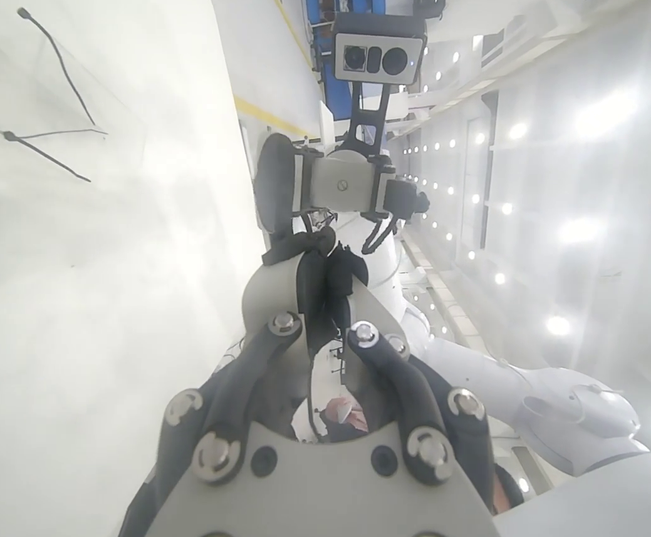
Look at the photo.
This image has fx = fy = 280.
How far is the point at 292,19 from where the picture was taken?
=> 3.88 metres
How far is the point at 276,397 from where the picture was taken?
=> 0.09 metres
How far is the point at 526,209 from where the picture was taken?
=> 4.79 metres
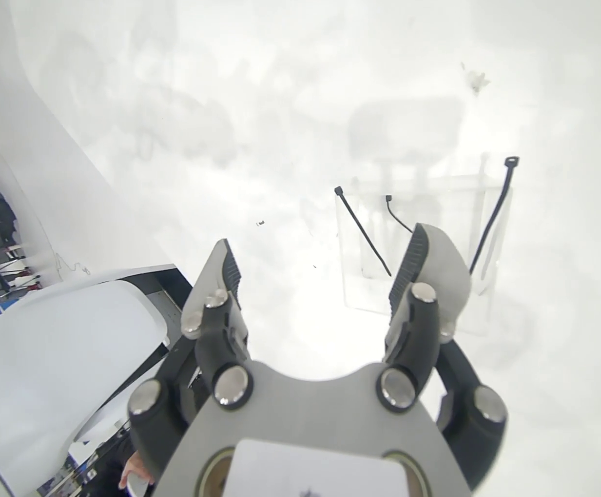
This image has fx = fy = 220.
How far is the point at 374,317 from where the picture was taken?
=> 0.21 metres
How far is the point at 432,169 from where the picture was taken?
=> 0.14 metres
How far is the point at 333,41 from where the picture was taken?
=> 0.14 metres
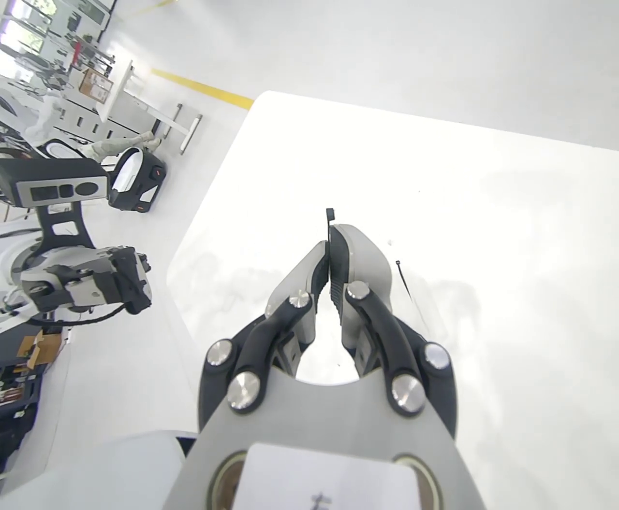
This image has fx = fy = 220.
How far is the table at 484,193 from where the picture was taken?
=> 0.25 metres
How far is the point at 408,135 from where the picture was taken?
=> 0.32 metres
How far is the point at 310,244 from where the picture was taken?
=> 0.37 metres
